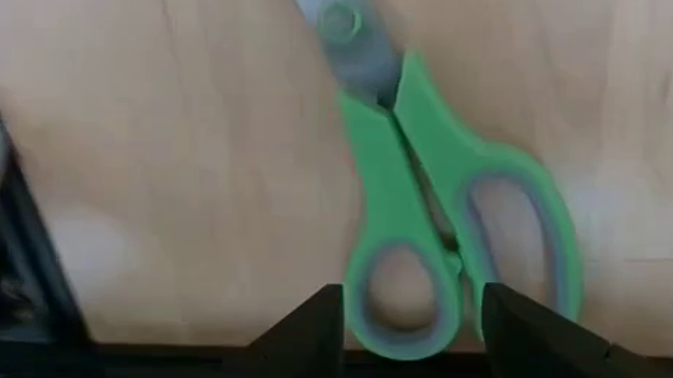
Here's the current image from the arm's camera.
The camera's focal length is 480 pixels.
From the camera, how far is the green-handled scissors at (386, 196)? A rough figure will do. ~14 cm
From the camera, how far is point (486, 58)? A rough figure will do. ~13 cm
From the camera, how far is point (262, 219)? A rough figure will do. ~16 cm
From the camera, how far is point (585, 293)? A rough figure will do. ~15 cm
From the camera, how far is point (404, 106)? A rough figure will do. ~13 cm
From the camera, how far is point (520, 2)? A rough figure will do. ~12 cm
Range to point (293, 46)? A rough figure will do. ~14 cm
